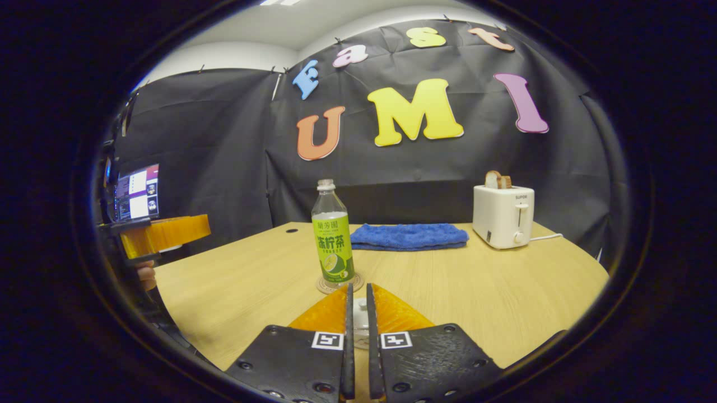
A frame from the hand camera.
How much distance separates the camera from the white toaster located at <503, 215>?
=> around 30.2cm
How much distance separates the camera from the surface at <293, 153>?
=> around 86.3cm
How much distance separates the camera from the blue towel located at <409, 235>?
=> around 48.2cm
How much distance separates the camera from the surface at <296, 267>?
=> around 38.3cm
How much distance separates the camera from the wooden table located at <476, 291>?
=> around 21.1cm
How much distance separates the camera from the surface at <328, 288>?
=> around 28.3cm
